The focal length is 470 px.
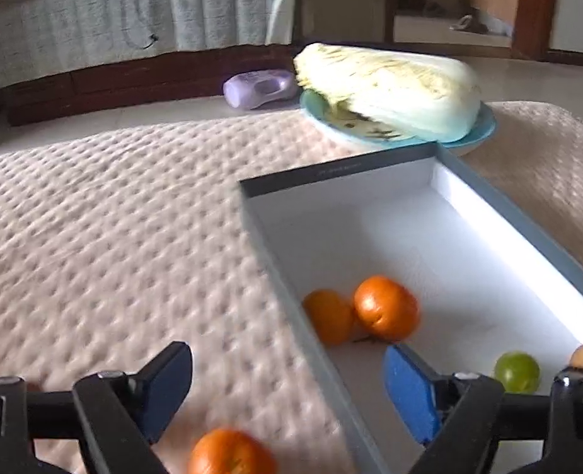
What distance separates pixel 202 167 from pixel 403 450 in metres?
0.312

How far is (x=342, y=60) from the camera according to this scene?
461mm

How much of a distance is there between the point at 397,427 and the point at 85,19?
171.6 centimetres

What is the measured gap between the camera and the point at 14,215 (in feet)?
1.247

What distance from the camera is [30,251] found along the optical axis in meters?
0.342

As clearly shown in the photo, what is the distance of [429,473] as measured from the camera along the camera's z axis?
63 millimetres

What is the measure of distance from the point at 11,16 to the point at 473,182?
68.76 inches

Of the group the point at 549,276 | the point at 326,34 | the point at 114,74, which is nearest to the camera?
the point at 549,276

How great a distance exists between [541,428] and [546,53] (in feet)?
9.303

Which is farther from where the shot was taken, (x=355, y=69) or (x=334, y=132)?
(x=355, y=69)

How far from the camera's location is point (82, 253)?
34.0 cm

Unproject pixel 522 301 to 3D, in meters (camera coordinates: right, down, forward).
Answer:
(0.157, 0.043, 0.290)

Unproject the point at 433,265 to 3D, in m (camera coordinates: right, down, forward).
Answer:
(0.099, 0.020, 0.319)

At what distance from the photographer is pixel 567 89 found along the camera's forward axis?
2.060 m

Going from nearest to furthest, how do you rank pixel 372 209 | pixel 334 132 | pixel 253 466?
pixel 253 466 < pixel 372 209 < pixel 334 132

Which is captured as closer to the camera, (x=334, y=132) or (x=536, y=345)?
(x=536, y=345)

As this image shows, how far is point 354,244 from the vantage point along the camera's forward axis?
1.106 ft

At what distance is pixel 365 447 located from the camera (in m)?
0.181

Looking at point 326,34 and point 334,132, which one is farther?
point 326,34

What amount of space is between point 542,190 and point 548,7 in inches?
94.18

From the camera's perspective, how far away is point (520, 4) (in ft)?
7.461

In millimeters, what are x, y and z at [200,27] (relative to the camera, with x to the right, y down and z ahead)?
(-330, -759, 1566)

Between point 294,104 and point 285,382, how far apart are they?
152.3 centimetres
